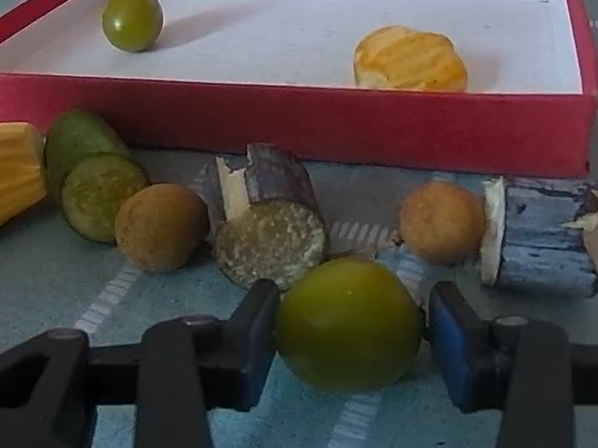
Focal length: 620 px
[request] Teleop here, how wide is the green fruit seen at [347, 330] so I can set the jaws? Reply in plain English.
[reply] I'd estimate 3.0 centimeters.
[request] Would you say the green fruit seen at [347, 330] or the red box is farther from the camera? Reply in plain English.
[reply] The red box is the farther one.
